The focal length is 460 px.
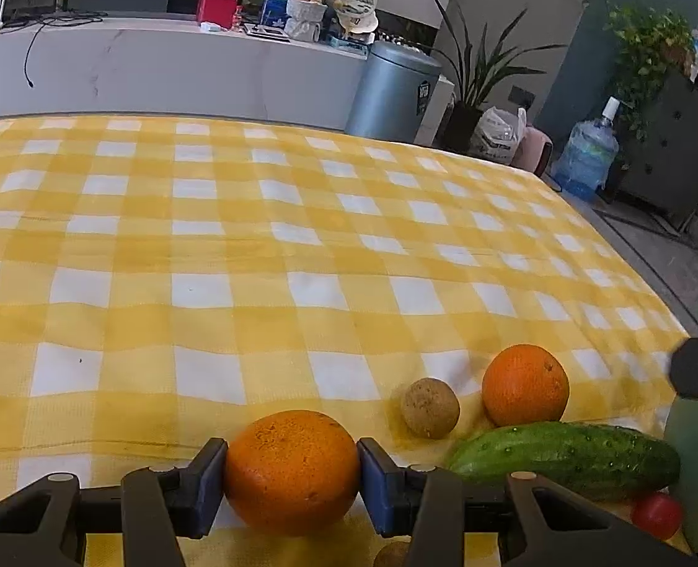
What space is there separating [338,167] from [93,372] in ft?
0.92

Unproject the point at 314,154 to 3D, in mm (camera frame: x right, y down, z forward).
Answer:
(-29, -115, 401)

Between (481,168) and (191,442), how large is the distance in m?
0.47

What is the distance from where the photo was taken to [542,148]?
6.437 ft

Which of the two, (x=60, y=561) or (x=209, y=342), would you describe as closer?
(x=60, y=561)

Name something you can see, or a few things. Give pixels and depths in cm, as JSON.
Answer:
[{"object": "long bumpy green cucumber", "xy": [568, 460], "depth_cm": 16.9}, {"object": "round brown longan-like fruit", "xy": [429, 408], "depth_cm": 19.2}, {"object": "yellow-and-white checked cloth", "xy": [183, 273], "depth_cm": 23.0}, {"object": "red cherry tomato", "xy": [656, 516], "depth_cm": 18.0}]

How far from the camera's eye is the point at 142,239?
0.24m

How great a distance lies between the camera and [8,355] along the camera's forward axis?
0.16 m

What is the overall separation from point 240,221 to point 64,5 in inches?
66.61

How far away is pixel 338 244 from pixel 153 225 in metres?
0.12

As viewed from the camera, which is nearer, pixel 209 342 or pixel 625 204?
pixel 209 342

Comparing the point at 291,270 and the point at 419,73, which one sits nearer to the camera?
the point at 291,270

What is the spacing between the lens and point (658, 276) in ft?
6.01

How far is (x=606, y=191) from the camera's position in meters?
2.38

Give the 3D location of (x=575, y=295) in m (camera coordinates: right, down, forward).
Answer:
(0.191, 0.005, 0.357)

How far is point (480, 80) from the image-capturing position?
5.904ft

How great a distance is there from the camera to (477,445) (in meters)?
0.17

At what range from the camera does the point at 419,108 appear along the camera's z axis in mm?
1477
